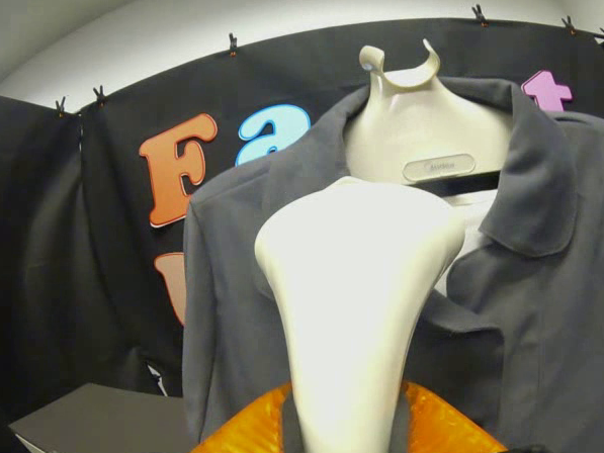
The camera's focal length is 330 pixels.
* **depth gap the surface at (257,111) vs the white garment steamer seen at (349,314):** 81.7 cm
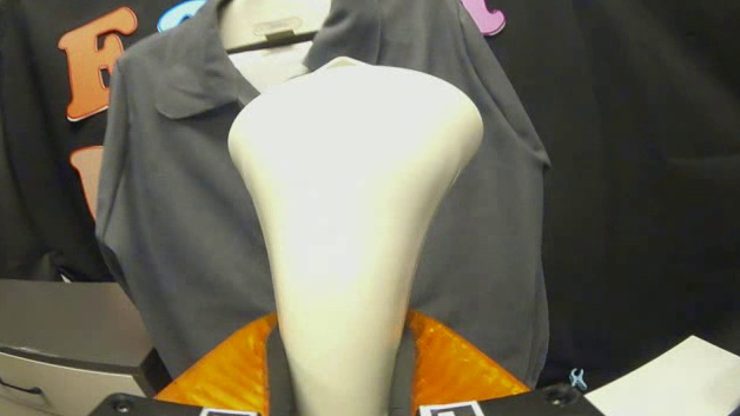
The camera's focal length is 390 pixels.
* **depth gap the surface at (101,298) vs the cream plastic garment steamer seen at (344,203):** 44.1 cm
